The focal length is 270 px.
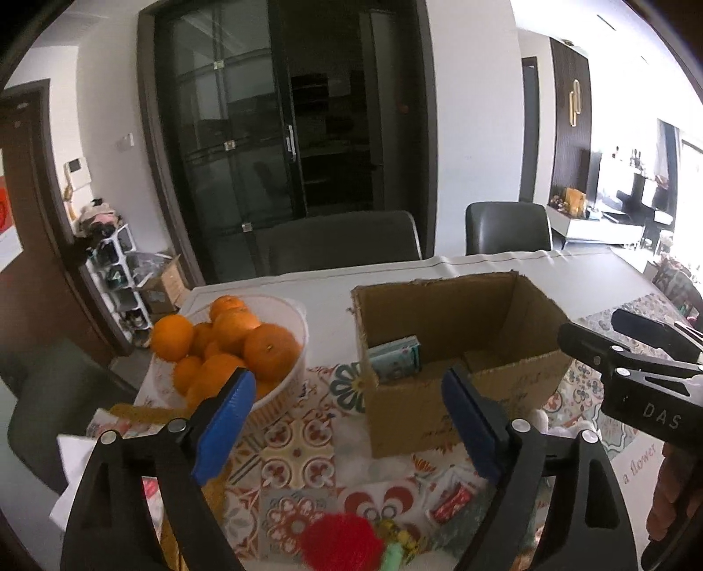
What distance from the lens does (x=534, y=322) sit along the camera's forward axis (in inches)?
11.43

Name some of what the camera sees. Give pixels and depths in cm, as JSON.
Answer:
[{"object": "teal tissue pack", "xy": [395, 365], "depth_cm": 34.3}, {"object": "open cardboard box", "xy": [411, 417], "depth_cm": 22.0}]

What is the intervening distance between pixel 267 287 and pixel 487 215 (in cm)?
64.4

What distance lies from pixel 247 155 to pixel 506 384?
1.51m

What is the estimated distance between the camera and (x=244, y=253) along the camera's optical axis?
5.214ft

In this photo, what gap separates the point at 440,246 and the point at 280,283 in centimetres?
121.1

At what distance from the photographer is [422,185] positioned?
1.41m

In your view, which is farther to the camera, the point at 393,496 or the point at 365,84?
the point at 365,84

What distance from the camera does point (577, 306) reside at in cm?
45.3

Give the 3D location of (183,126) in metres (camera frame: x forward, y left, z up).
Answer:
(1.065, 0.913, 0.955)

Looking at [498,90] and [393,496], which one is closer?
[393,496]

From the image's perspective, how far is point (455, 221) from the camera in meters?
1.46

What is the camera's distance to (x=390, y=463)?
0.28 m

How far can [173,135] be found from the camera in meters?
1.07

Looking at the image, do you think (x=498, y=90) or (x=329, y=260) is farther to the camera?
(x=498, y=90)

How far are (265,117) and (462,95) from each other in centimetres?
103.5

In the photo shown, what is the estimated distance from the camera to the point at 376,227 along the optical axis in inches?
25.02

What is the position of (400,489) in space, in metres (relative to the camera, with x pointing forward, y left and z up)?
(0.249, -0.060, -0.217)
